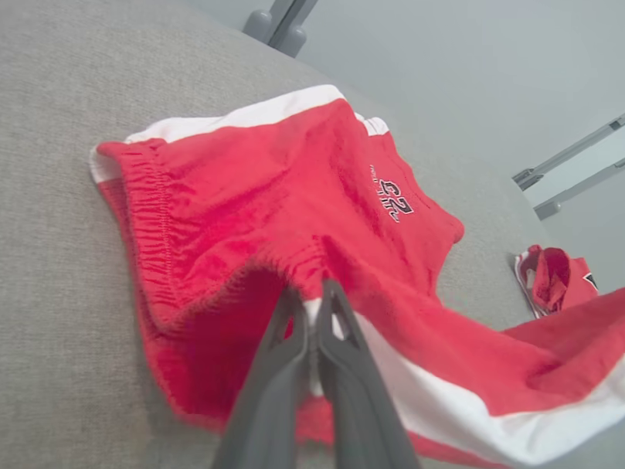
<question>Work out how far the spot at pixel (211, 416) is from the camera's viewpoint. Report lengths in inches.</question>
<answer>Around 6.1 inches.</answer>
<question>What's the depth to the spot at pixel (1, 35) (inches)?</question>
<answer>7.6 inches from the camera.</answer>
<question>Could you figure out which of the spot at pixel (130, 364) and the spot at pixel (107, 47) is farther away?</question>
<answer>My answer is the spot at pixel (107, 47).</answer>
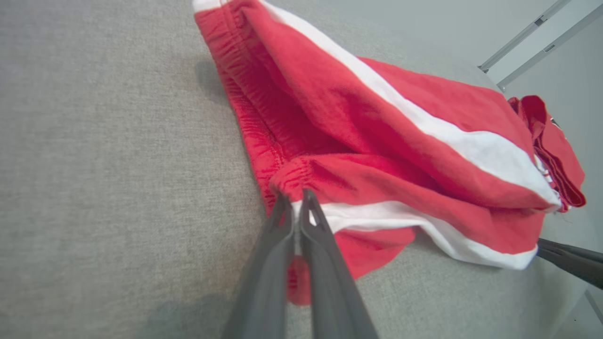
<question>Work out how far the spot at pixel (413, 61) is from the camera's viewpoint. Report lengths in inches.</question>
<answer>Around 11.8 inches.</answer>
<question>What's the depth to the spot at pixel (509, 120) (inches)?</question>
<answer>7.6 inches from the camera.</answer>
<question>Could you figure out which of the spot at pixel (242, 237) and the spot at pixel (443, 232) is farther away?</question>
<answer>My answer is the spot at pixel (443, 232).</answer>
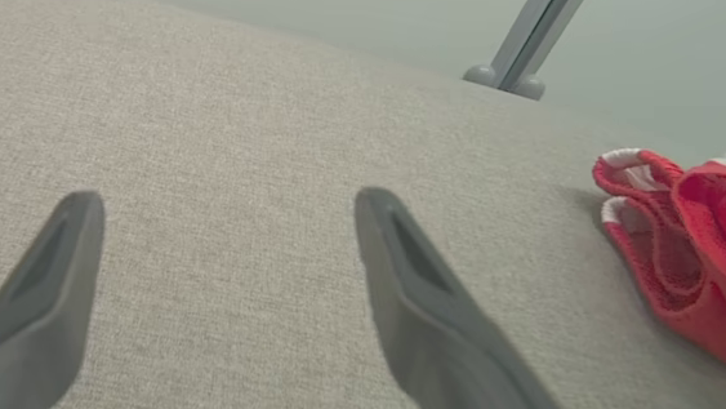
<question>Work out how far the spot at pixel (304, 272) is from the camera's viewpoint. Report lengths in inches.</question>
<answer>Around 10.9 inches.</answer>
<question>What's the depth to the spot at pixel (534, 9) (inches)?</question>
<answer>32.2 inches from the camera.</answer>
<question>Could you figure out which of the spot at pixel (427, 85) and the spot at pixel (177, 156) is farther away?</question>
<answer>My answer is the spot at pixel (427, 85).</answer>
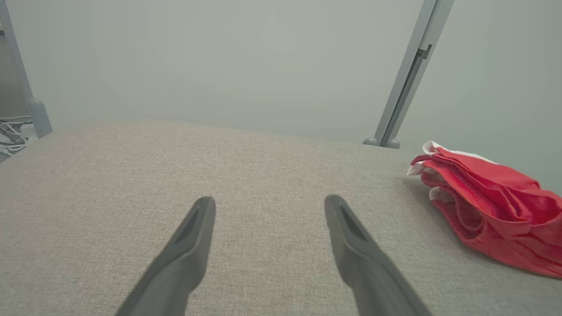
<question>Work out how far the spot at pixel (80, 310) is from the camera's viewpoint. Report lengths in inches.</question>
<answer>Around 6.5 inches.</answer>
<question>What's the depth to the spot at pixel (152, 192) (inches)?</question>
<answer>10.6 inches from the camera.</answer>
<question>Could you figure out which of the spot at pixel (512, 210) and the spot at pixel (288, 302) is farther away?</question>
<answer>My answer is the spot at pixel (512, 210).</answer>
